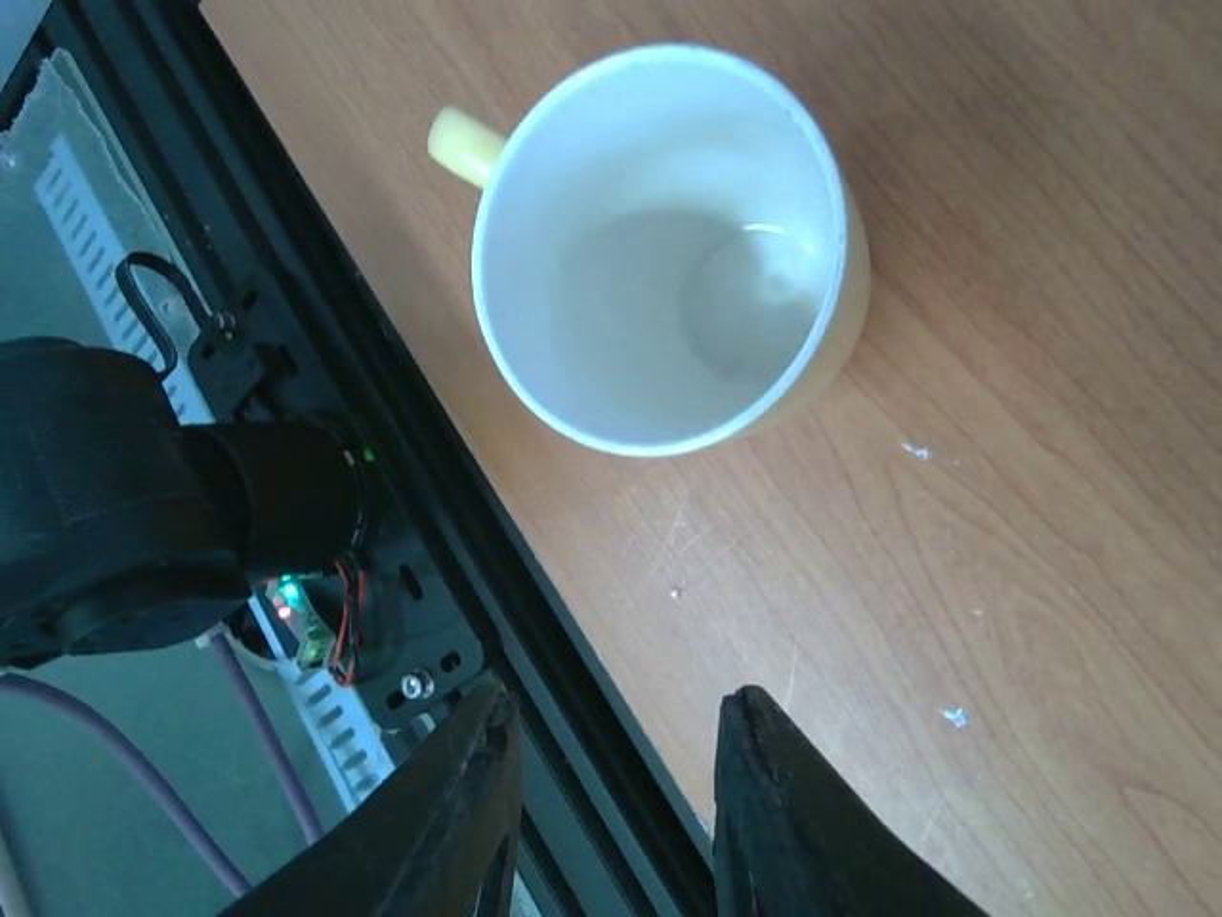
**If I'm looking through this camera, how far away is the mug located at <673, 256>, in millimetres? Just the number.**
228

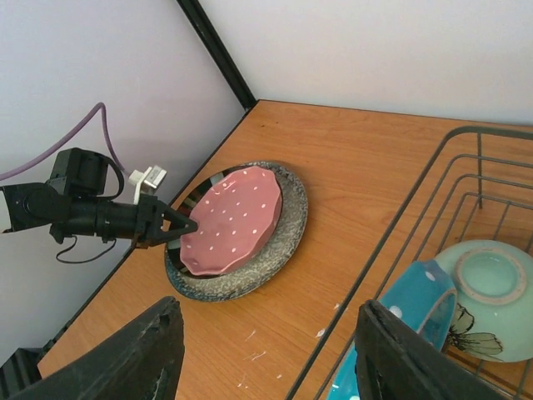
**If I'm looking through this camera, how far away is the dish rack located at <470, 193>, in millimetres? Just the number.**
417

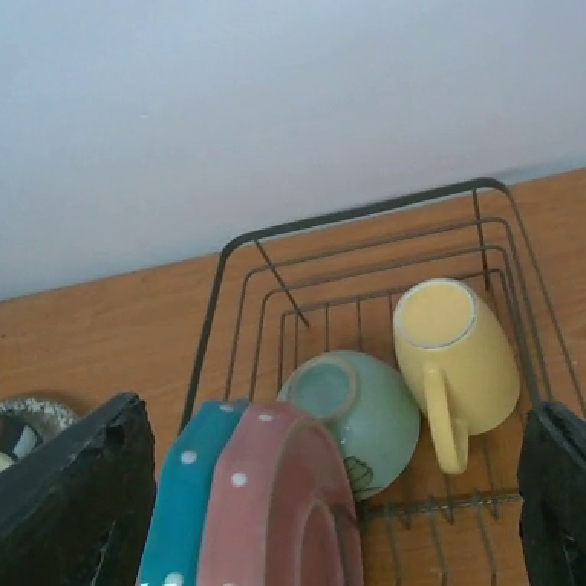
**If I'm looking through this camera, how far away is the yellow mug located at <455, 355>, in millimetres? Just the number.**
377

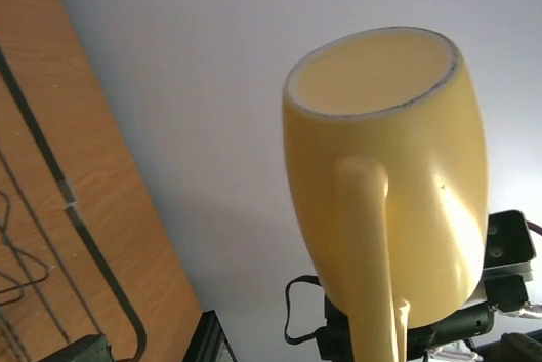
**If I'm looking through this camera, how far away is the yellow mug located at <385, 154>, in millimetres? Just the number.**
115

